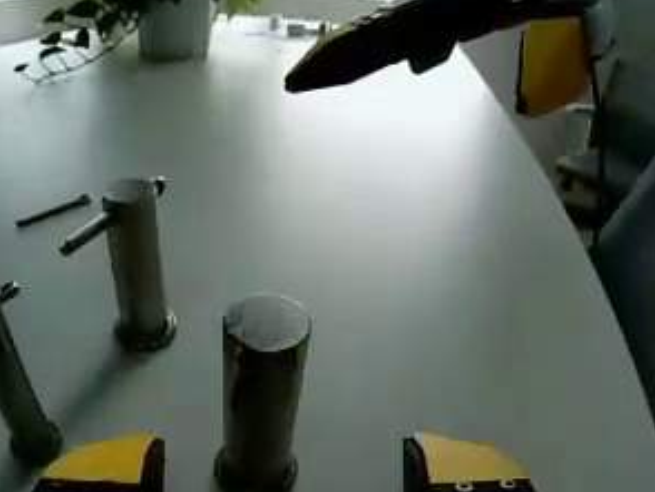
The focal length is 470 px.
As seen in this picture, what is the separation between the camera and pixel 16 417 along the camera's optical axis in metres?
0.109

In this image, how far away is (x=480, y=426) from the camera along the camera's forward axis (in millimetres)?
161

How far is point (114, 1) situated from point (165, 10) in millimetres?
87

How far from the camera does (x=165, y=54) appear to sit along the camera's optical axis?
71.8 centimetres

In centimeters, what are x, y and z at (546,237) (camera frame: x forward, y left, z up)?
(30.5, -15.4, 0.6)

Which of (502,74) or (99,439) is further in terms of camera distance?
(502,74)

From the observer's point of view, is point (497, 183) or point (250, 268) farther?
point (497, 183)

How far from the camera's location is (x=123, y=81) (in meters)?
0.575

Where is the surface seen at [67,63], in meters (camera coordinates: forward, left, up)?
(0.667, 0.433, 0.312)

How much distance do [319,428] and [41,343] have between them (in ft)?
0.379

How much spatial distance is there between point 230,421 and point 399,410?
0.076 m

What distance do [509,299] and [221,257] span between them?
0.497 ft

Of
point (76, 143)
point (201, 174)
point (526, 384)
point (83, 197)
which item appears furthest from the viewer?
point (76, 143)

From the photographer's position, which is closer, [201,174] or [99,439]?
[99,439]

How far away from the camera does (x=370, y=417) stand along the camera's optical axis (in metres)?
0.161

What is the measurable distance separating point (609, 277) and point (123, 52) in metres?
0.873

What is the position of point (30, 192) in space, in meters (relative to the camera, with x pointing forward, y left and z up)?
(0.271, 0.199, 0.036)

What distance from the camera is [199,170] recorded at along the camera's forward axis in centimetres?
32.8

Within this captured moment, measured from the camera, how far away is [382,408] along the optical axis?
0.165m

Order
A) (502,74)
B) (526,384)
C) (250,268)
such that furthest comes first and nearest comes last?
(502,74)
(250,268)
(526,384)

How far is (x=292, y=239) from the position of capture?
0.853ft

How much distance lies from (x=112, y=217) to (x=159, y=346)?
5.9 cm

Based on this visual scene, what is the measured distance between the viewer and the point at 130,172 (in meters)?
0.314
